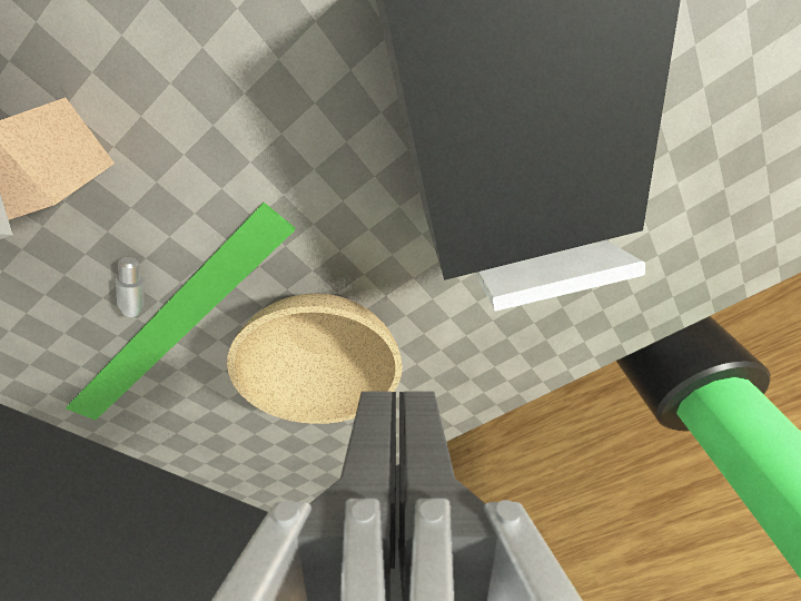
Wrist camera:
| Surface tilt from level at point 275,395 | 71 degrees |
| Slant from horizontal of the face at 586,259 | 77 degrees |
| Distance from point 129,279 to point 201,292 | 3.7cm |
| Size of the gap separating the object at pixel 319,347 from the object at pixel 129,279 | 6.2cm |
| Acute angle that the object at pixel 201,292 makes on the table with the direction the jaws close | 42 degrees |
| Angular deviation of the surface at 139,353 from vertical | 90 degrees |
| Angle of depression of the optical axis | 52 degrees |
